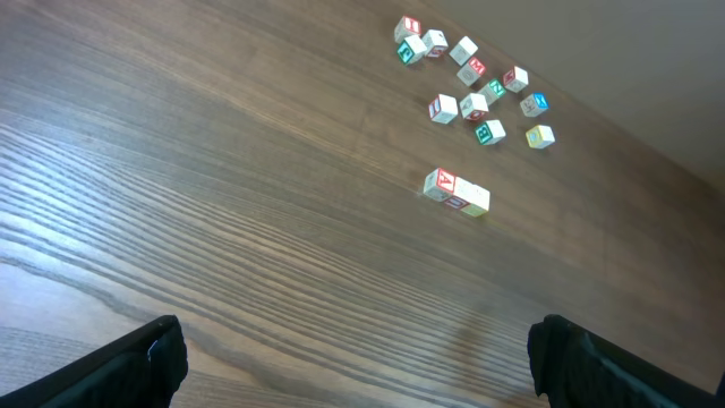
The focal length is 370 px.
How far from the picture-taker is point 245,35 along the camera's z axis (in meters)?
0.474

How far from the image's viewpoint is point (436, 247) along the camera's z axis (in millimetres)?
484

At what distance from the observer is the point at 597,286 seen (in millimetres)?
593

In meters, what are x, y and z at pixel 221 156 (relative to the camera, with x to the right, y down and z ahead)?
(-0.156, -0.052, 0.404)

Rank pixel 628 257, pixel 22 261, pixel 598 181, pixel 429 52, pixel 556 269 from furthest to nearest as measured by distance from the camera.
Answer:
pixel 598 181 → pixel 628 257 → pixel 429 52 → pixel 556 269 → pixel 22 261

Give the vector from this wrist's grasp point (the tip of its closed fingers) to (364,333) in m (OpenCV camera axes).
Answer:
(0.002, 0.108, 0.307)

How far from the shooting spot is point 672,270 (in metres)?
0.702

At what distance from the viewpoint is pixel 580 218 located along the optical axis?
63.4cm

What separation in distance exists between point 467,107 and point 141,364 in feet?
1.914

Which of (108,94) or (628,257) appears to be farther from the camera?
(628,257)

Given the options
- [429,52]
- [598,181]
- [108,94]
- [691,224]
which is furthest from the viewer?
[691,224]

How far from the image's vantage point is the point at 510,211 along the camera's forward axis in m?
0.565

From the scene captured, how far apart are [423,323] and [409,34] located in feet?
1.411

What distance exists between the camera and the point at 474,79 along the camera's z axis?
0.618m

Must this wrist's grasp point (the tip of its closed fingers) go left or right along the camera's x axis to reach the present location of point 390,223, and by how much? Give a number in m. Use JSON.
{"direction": "right", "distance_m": 0.035}

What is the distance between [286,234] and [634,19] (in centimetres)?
67.7

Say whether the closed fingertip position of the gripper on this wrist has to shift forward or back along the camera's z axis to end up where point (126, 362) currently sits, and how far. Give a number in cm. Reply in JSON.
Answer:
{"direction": "back", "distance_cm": 2.3}

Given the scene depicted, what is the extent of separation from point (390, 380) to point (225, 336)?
17.9 centimetres

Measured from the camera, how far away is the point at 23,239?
30.7 cm

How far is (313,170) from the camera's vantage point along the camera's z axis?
0.446 meters

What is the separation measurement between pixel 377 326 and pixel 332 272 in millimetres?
79

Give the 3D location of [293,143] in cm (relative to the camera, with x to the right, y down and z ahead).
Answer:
(-8.4, -7.4, 44.8)

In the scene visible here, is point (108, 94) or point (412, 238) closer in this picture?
point (108, 94)

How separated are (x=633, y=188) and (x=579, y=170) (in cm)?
16.3

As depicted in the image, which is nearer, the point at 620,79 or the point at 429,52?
the point at 429,52

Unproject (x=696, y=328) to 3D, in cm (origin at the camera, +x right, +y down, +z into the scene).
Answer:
(61.1, 22.6, 66.7)

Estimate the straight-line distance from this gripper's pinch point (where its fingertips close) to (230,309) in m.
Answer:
0.298
